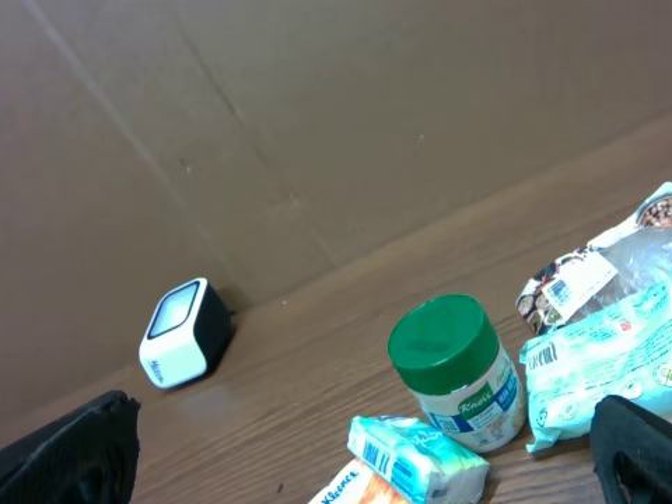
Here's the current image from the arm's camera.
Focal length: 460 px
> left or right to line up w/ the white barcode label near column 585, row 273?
Right.
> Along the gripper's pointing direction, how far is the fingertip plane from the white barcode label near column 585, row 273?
About 219 mm.
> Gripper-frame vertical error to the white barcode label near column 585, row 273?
Down 80 mm.
